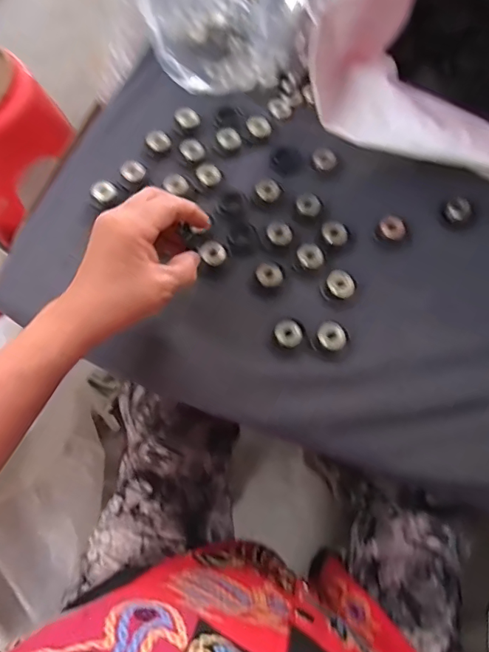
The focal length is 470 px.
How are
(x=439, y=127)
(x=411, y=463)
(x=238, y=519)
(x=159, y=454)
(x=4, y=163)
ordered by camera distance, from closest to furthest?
(x=411, y=463) < (x=439, y=127) < (x=159, y=454) < (x=238, y=519) < (x=4, y=163)

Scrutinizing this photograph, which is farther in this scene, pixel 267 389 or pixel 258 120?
pixel 258 120

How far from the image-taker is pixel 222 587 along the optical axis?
364 mm

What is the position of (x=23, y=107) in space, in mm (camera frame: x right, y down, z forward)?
(-419, -413, 884)

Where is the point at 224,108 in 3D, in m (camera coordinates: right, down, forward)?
(-0.022, -0.240, 0.515)

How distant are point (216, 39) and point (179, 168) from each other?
189mm

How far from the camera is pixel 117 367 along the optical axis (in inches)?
15.45

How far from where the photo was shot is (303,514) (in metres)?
0.77

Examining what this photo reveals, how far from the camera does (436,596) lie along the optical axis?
0.39 m

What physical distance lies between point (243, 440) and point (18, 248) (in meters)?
0.55

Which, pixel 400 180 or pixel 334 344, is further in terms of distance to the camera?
pixel 400 180

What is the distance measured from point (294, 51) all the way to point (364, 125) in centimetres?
13.8

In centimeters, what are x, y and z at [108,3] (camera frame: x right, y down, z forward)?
(-24.9, -59.1, 85.7)

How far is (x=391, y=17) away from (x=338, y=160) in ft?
0.42

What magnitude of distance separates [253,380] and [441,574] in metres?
0.23

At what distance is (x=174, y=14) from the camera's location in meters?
0.54

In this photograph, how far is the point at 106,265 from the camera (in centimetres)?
32.6

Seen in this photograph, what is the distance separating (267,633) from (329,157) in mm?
414

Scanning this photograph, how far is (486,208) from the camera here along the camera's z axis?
443mm

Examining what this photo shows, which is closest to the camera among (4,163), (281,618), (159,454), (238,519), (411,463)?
(281,618)

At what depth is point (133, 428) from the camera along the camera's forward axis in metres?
0.47

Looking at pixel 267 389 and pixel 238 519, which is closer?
pixel 267 389

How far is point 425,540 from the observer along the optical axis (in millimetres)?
399
